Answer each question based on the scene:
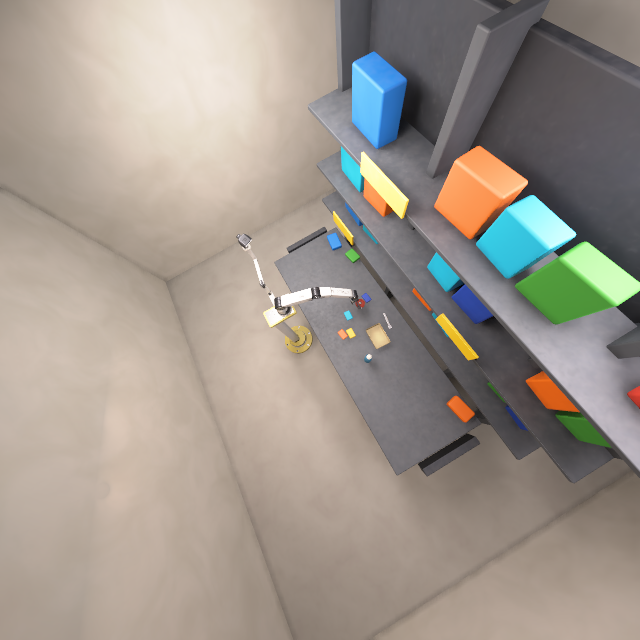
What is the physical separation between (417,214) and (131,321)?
2828 mm

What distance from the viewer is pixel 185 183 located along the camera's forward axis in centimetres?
249.3

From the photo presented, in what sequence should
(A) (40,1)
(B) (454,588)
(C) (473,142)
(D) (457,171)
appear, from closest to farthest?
1. (D) (457,171)
2. (C) (473,142)
3. (A) (40,1)
4. (B) (454,588)

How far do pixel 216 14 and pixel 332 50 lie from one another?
3.505 feet

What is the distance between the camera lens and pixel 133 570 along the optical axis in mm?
1332

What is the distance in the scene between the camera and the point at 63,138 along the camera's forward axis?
5.895 feet

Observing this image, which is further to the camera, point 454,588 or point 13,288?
point 454,588

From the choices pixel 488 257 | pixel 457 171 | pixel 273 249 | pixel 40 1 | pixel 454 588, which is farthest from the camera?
pixel 273 249

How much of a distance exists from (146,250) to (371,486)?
12.694 ft

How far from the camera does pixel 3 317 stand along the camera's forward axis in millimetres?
1406

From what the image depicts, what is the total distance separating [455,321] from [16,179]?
3.548 metres

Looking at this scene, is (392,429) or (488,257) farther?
(392,429)

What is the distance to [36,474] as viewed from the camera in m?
1.181

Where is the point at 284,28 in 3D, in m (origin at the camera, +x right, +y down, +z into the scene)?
(-0.297, -2.440, 1.895)

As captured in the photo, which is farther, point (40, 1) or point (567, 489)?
point (567, 489)

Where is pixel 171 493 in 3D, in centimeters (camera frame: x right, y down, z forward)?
(-117.4, 137.2, 179.1)

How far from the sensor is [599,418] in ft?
2.713

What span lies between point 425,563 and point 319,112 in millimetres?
3869

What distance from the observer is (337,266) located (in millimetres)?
2324

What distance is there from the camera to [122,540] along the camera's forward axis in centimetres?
135.9

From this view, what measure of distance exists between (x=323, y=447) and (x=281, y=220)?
321.7 cm

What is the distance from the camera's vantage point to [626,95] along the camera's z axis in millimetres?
675

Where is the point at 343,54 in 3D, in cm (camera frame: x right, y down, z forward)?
(14.0, -158.5, 135.2)
